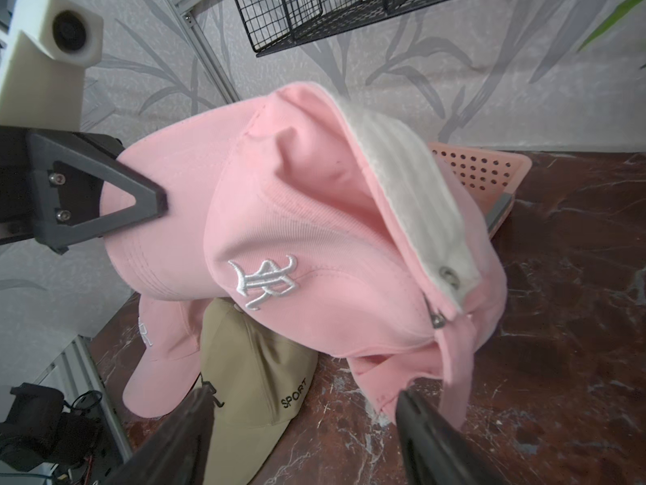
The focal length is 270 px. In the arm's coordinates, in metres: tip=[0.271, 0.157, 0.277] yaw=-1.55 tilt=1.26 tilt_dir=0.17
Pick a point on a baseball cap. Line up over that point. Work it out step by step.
Baseball cap: pixel (320, 223)
Going straight down, the gripper lands at: (415, 481)
Offset right in the image ≈ 0.015 m, after correcting for the viewing angle (in raw pixels, the point is left of the landing spot)
Offset up in the image ≈ 0.060 m
Image right, in the arm's axes = (cos(yaw), sin(yaw)) = (cos(-1.55), sin(-1.55)) = (0.021, -1.000)
Image up, in the arm's axes = (-sin(yaw), cos(yaw)) = (1.000, 0.021)
Move = offset right × image right + offset up × image up = 0.015 × (0.021, -1.000) + 0.060 × (1.000, 0.021) = (0.060, -0.014) m
Goal = tip + move = (0.271, 0.157) + (0.060, -0.014) = (0.331, 0.143) m
Distance to move = √(0.060² + (-0.014)²) = 0.062 m
Already lined up (within 0.02 m)? 0.062 ≥ 0.02, so no
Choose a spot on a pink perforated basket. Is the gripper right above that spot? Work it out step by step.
Pink perforated basket: pixel (490, 172)
Going straight down, the gripper lands at: (415, 481)
Offset right in the image ≈ 0.196 m
Offset up in the image ≈ 0.314 m
Image right, in the arm's axes = (cos(yaw), sin(yaw)) = (cos(-1.55), sin(-1.55)) = (0.021, -1.000)
Image up, in the arm's axes = (-sin(yaw), cos(yaw)) = (1.000, 0.021)
Move = offset right × image right + offset up × image up = 0.196 × (0.021, -1.000) + 0.314 × (1.000, 0.021) = (0.318, -0.189) m
Goal = tip + move = (0.271, 0.157) + (0.318, -0.189) = (0.589, -0.032) m
Distance to move = √(0.318² + (-0.189)²) = 0.370 m
Lined up (within 0.02 m)? 0.370 ≥ 0.02, so no
